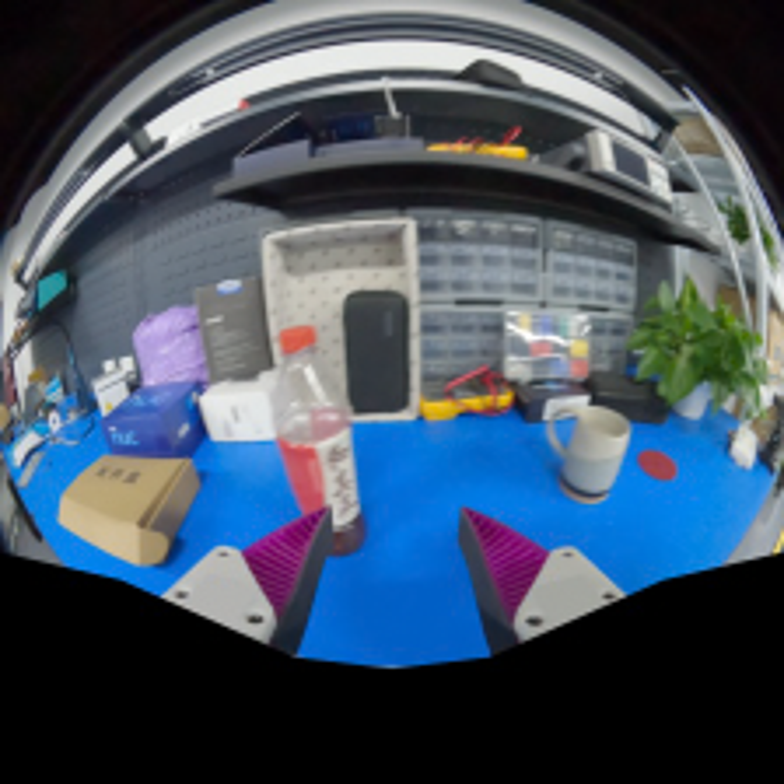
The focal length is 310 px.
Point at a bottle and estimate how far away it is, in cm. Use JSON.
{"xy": [313, 418], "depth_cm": 22.3}
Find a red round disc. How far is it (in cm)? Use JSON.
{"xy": [649, 460], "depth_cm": 35.8}
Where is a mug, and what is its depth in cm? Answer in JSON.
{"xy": [593, 453], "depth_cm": 29.1}
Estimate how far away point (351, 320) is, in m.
0.481
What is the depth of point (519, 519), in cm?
31.6
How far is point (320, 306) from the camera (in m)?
0.543
